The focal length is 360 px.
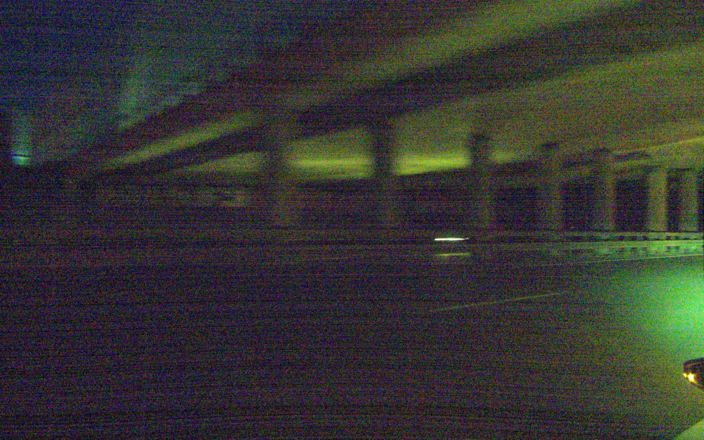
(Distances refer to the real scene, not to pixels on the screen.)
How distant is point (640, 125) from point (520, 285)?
10491 millimetres

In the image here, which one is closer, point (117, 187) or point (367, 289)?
point (367, 289)

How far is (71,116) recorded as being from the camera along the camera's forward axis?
28376mm

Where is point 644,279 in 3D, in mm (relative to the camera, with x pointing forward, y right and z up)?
(10229, 8215, -1553)

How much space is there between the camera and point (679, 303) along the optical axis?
7140 millimetres

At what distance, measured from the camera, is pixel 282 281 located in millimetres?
8495

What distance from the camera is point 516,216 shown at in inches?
1958

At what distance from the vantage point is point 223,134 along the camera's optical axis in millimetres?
14088

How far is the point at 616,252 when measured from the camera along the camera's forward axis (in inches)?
808

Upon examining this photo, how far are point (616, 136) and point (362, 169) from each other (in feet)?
48.9

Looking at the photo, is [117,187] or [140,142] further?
[117,187]

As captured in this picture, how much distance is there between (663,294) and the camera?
8.08 m

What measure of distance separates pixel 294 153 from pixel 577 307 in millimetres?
8192

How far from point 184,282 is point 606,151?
71.0 feet

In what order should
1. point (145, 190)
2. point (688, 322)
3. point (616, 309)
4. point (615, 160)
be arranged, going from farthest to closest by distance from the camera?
point (145, 190) > point (615, 160) > point (616, 309) > point (688, 322)

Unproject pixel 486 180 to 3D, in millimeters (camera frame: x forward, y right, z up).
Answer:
(14736, 5374, 1639)

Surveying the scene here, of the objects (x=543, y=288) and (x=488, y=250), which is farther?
(x=488, y=250)

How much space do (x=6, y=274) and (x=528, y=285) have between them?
11352 mm

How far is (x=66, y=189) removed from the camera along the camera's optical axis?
27.9m

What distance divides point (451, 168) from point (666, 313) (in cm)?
2133

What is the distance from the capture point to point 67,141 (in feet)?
93.6

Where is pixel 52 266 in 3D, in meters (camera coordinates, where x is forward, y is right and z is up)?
(6.91, -5.77, -0.81)

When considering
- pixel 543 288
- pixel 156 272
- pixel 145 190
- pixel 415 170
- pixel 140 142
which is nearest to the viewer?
pixel 156 272
